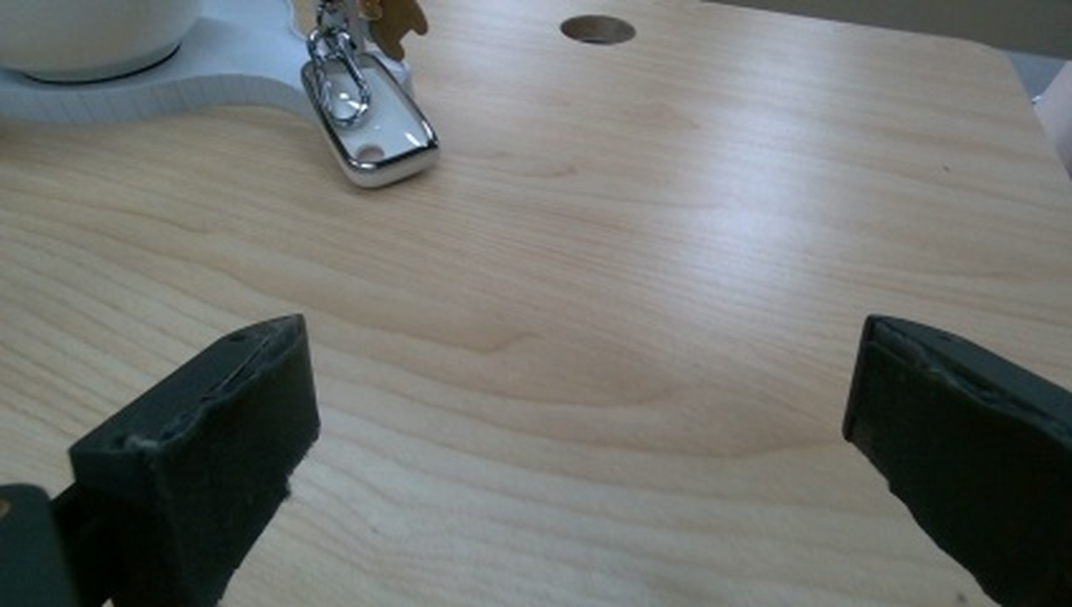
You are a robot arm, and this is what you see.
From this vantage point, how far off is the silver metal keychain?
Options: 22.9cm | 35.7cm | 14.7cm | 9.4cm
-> 22.9cm
